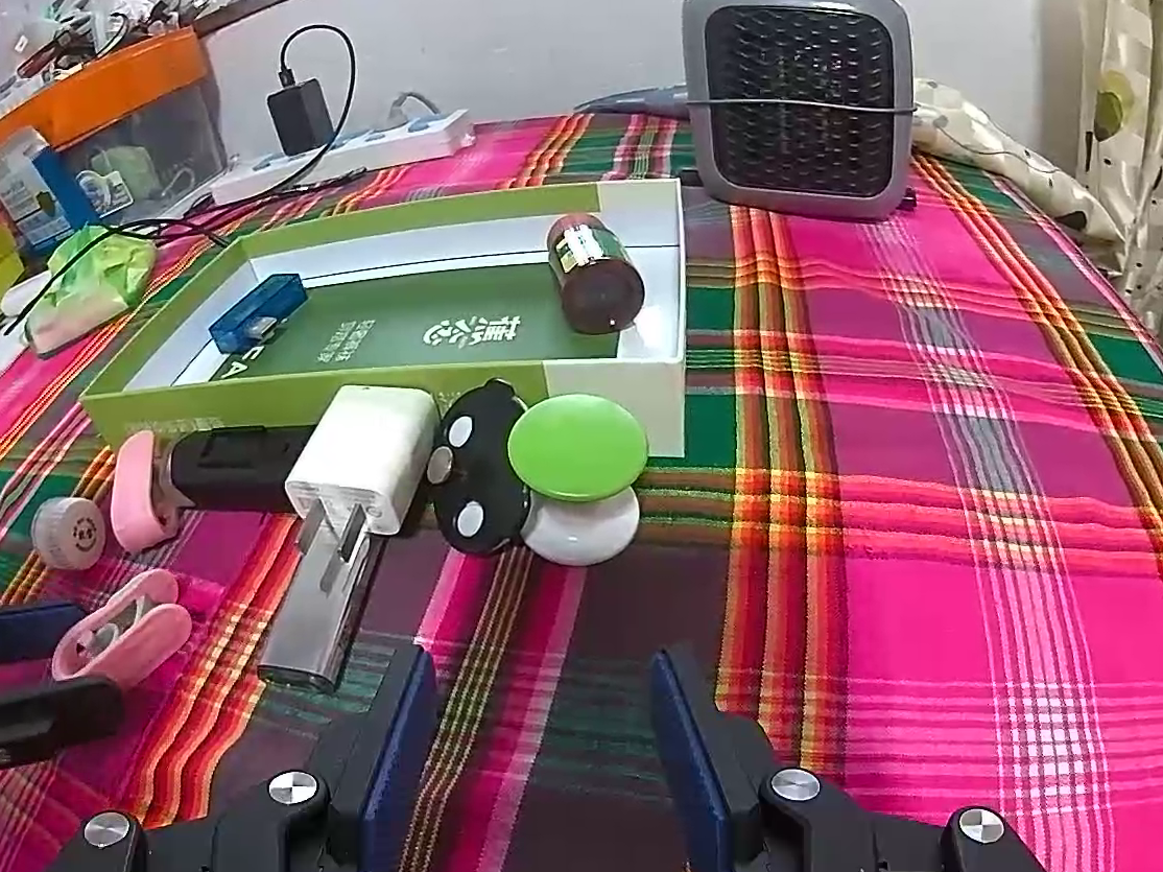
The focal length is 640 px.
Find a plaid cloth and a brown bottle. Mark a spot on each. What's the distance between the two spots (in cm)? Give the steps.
Plaid cloth: at (949, 534), depth ~ 15.1 cm
Brown bottle: at (601, 289), depth ~ 22.1 cm
Offset across the image ~ 12.4 cm
Depth offset = 22.1 - 15.1 = 7.0 cm
Straight-line distance = sqrt(offset across the image**2 + depth offset**2) = sqrt(12.4**2 + 7.0**2) = 14.2 cm
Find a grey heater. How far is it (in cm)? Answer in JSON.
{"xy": [799, 68], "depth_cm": 23.7}
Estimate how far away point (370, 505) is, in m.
0.165
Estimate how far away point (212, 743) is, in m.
0.145
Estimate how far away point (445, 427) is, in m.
0.182
